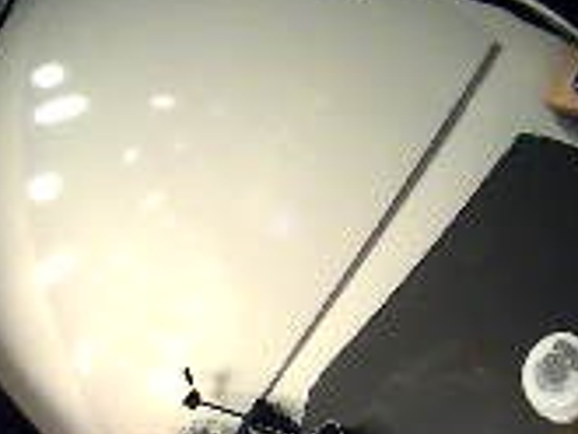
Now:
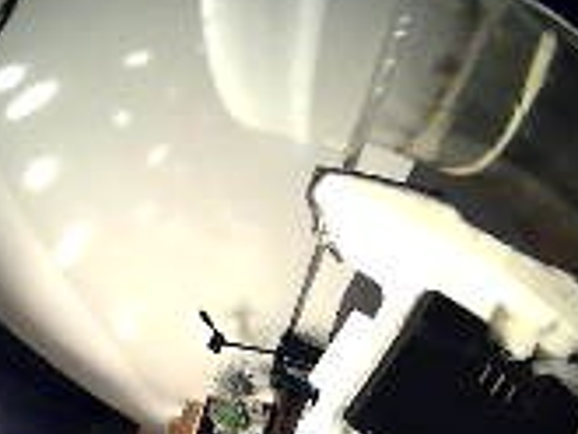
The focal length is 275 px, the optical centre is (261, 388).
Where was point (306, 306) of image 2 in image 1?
[283, 379]
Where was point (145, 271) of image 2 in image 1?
[137, 320]
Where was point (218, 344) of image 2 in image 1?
[194, 402]
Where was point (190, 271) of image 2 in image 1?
[183, 330]
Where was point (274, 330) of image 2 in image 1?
[246, 396]
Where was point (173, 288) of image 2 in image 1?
[160, 342]
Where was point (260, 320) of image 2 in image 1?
[238, 385]
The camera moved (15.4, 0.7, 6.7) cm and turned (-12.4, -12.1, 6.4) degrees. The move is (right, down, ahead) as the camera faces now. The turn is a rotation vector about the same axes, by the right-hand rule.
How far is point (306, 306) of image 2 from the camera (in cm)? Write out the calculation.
Match in image 1: (283, 379)
Lens distortion: small
With the camera's turn undone = (283, 379) rotated by (12.4, 12.1, -6.4) degrees = (340, 310)
Shift in x = 340 - 306 = 34 px
Pixels from centre = 340 - 261 = 79 px
Depth = (focal length * move right - pixels from centre * move ahead) / shift = (275 * 15.4 - 79 * 6.7) / 34 = (4235 - 529.3) / 34 = 3705.7 / 34 = 109.0 cm
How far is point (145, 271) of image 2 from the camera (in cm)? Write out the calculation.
Match in image 1: (137, 320)
Lens distortion: too large to triangulate
Depth ~ 110.9 cm
